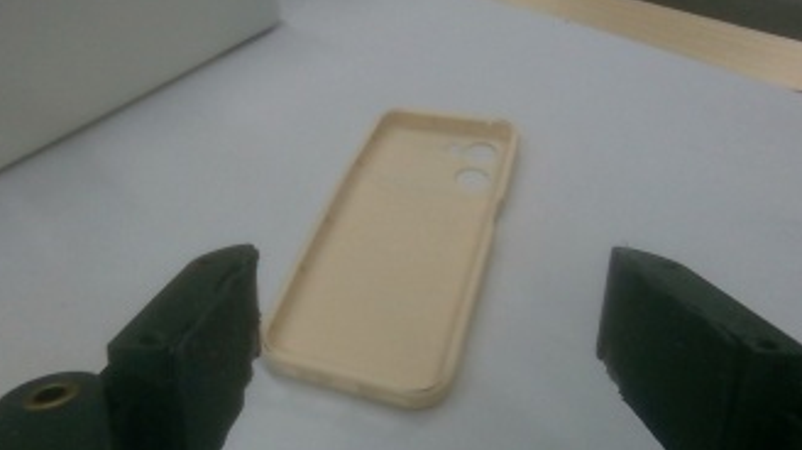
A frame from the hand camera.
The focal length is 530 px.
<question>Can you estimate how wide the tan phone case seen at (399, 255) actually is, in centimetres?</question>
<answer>8.6 cm</answer>
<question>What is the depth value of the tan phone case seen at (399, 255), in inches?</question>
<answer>9.8 in</answer>
